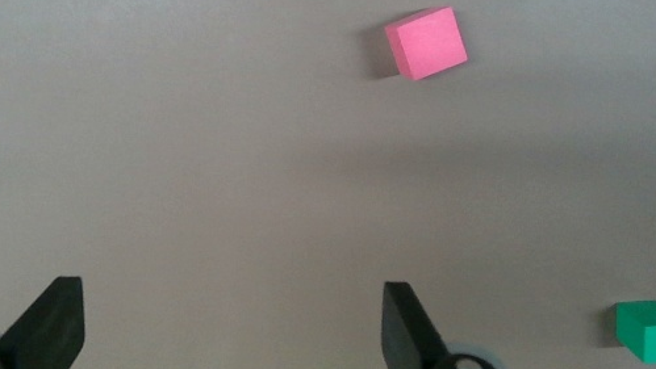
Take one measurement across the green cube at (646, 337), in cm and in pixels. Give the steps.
True size ≈ 7.2 cm
Edge pixels: (646, 301), (646, 363)
Apparent size = 363 - 301 = 62 px
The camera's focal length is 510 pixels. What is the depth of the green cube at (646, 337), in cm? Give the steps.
Depth = focal length × true size / apparent size = 510 × 7.2 / 62 = 59.2 cm
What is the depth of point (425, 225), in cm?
62.1
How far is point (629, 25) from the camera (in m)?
0.571
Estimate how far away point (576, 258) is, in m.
0.626
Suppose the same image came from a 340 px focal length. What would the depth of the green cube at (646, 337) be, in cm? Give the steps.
Depth = focal length × true size / apparent size = 340 × 7.2 / 62 = 39.5 cm
